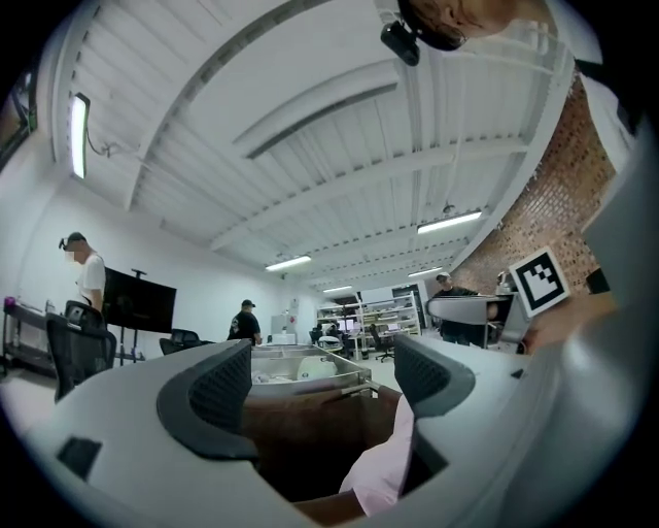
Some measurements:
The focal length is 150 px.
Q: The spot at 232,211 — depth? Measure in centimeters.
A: 220.3 centimeters
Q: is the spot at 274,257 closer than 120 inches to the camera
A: nope
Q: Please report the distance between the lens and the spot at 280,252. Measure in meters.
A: 3.612 meters
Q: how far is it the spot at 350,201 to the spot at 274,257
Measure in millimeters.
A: 2452 millimeters
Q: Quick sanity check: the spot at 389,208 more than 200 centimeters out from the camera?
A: yep
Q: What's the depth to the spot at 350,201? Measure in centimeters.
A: 226.6 centimeters
